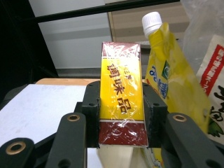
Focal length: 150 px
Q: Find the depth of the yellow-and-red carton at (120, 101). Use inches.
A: Depth: 3.5 in.
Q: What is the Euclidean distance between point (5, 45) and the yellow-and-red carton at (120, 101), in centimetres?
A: Roughly 152.0 cm.
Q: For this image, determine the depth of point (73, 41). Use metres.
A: It's 1.477 m away.
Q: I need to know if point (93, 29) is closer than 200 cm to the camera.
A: yes
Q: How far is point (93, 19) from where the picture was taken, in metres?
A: The depth is 1.320 m.
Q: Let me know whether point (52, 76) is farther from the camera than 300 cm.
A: no
